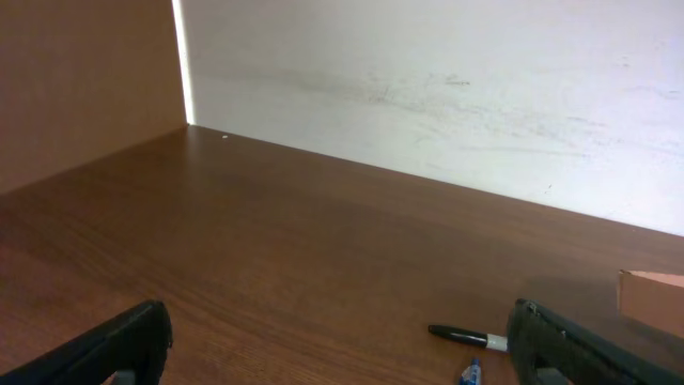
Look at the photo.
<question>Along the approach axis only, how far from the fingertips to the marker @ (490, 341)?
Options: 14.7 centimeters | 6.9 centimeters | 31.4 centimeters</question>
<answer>14.7 centimeters</answer>
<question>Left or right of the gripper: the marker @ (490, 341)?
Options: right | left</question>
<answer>right</answer>
